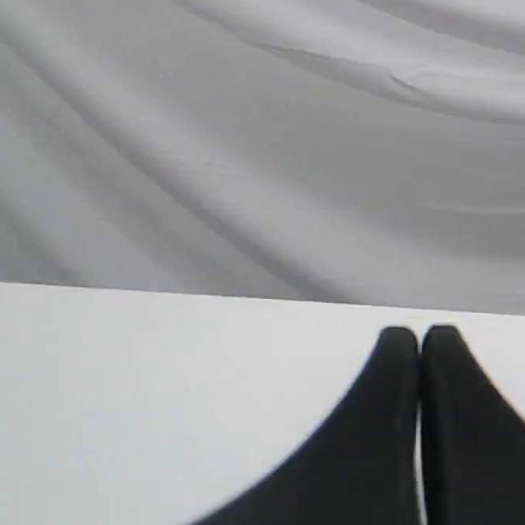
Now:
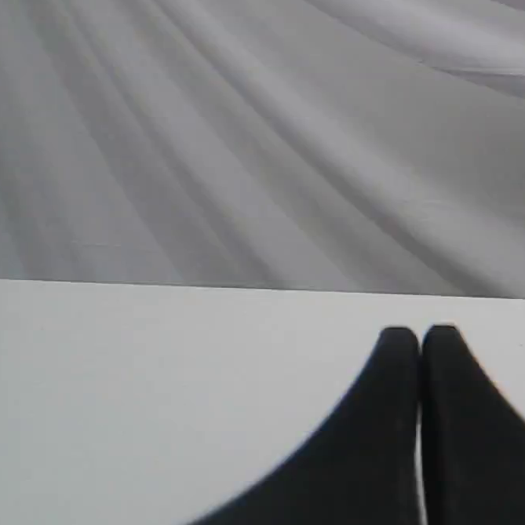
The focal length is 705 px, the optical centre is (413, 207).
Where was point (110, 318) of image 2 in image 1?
out of view
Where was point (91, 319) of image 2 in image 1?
out of view
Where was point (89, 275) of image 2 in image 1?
out of view
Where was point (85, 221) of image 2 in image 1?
out of view
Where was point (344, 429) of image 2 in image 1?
on the gripper
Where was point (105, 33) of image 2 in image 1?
out of view
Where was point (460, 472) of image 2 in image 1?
on the gripper
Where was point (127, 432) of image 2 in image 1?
out of view
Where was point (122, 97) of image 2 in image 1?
out of view
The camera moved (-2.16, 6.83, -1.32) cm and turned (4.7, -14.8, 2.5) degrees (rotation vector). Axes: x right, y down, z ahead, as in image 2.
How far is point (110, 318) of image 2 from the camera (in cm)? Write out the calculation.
In image 1: out of view, so can't triangulate
Depth ≈ 70.8 cm
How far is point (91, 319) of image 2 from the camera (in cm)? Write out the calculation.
In image 1: out of view, so can't triangulate
Depth ≈ 70.5 cm
